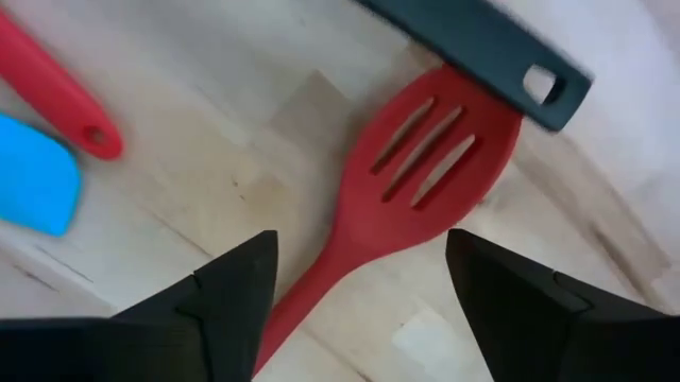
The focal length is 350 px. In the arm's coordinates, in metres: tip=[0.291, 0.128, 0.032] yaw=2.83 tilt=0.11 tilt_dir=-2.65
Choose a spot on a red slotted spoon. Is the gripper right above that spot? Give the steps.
Red slotted spoon: at (409, 186)
Spot straight below the gripper: (356, 210)
Error right in the picture ≈ 0.023 m
Error up in the picture ≈ 0.011 m
Picture right, in the arm's axes = (cos(yaw), sin(yaw)) = (cos(2.83), sin(2.83)) = (-0.952, 0.307)
Picture up, in the arm's axes = (-sin(yaw), cos(yaw)) = (-0.307, -0.952)
Move = error right · picture right + error up · picture up = 0.023 · (-0.952, 0.307) + 0.011 · (-0.307, -0.952) = (-0.025, -0.003) m
Goal = tip + move = (0.291, 0.128) + (-0.025, -0.003) = (0.266, 0.125) m
Distance to move = √((-0.025)² + (-0.003)²) = 0.025 m
Lined up (within 0.02 m)? 0.025 ≥ 0.02, so no
